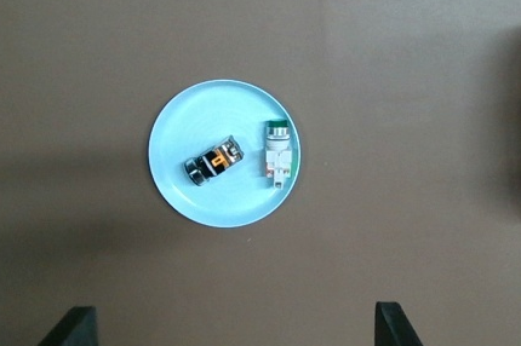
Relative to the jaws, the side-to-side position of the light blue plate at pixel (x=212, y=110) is 6 centimetres left.
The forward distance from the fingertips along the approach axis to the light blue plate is 42 centimetres.
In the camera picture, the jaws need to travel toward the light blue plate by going up.
